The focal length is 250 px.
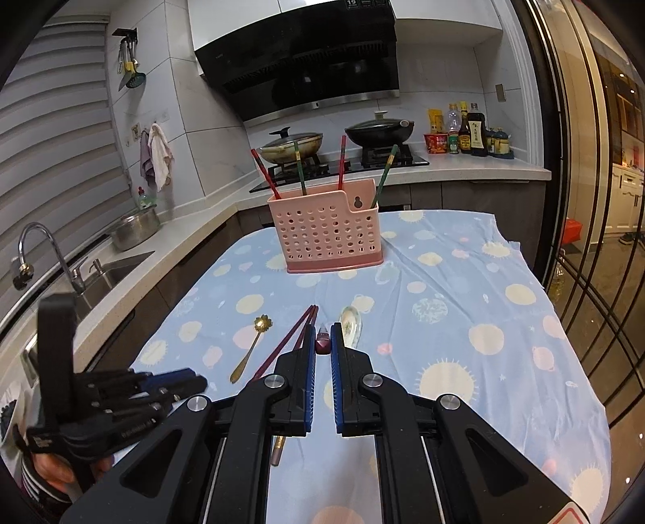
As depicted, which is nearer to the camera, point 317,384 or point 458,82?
point 317,384

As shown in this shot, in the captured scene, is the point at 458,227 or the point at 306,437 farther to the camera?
the point at 458,227

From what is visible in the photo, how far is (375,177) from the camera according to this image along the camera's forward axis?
2.663 feet

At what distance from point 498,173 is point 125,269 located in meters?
1.33

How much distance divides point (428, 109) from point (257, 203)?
3.495 ft

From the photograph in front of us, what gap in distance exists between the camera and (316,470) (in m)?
0.18

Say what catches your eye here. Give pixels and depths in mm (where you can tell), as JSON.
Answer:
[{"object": "light counter", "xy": [464, 167], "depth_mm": 762}, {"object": "sink", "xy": [117, 270]}, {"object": "black hood", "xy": [306, 61], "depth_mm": 855}, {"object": "tiled wall", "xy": [169, 93], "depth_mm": 701}, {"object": "pale blue cloth", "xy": [464, 290], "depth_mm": 337}, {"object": "steel pot", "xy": [135, 228], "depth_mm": 800}]

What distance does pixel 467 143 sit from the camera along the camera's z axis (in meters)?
0.97

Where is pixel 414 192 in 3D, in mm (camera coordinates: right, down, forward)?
(326, -285, 828)

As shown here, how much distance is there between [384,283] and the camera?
397 millimetres

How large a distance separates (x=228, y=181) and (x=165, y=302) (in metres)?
0.77

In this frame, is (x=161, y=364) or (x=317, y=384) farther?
(x=161, y=364)

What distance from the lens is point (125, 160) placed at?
0.88 metres

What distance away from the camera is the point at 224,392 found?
10.57 inches

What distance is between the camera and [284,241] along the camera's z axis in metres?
0.45

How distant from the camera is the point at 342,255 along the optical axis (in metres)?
0.45

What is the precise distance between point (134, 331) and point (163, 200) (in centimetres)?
78.5

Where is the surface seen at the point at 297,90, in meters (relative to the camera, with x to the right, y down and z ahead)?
(-0.139, -0.942, 1.054)
